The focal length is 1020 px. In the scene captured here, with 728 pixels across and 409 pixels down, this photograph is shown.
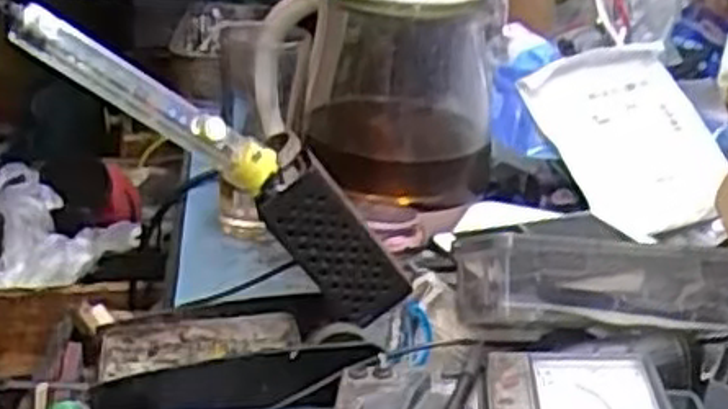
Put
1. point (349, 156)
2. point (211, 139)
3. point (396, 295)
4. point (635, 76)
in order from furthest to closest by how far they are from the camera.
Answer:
point (635, 76), point (349, 156), point (396, 295), point (211, 139)

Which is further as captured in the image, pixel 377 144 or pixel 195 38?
pixel 195 38

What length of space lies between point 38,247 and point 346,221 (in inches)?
20.46

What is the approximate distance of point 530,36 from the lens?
1.076 meters

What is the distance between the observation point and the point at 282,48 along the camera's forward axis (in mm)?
692

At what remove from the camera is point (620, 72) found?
0.864m

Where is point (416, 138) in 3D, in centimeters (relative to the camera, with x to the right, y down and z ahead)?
(3.8, -4.8, 74.0)

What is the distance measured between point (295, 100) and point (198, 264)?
5.90 inches

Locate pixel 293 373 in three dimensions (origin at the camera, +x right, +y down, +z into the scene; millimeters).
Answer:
(-39, 94, 564)

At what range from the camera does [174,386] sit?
1.827 feet

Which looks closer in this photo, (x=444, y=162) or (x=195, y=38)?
(x=444, y=162)

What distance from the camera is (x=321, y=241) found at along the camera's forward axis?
1.835 feet

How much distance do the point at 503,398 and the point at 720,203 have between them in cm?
31.1

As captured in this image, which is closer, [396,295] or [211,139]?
[211,139]

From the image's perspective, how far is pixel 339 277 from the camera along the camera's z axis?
22.45 inches

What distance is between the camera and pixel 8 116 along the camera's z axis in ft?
6.371

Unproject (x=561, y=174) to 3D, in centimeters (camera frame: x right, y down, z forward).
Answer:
(16.9, -2.6, 86.9)

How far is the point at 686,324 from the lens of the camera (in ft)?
1.993

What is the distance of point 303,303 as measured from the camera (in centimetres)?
62.4

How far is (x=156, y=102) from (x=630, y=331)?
0.297 m

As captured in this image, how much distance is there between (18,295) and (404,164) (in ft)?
1.298

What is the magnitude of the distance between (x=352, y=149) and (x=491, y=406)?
29.3 cm

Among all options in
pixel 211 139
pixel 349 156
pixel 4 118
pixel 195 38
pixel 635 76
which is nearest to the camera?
pixel 211 139
